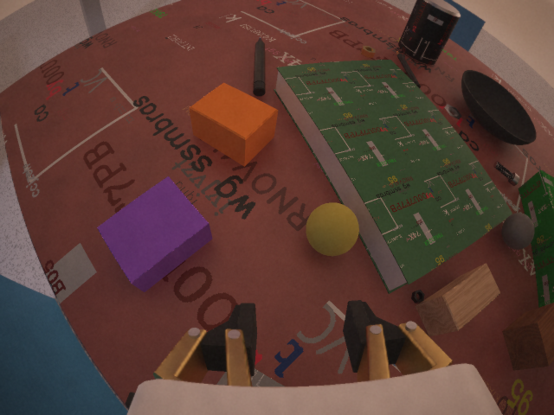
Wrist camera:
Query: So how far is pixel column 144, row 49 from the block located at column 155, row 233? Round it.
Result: 30 cm
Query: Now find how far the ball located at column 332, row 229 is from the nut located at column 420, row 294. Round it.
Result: 10 cm
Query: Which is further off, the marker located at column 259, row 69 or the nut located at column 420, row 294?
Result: The marker
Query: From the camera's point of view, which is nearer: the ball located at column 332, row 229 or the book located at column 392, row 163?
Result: The ball
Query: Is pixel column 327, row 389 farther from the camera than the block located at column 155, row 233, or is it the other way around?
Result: The block located at column 155, row 233
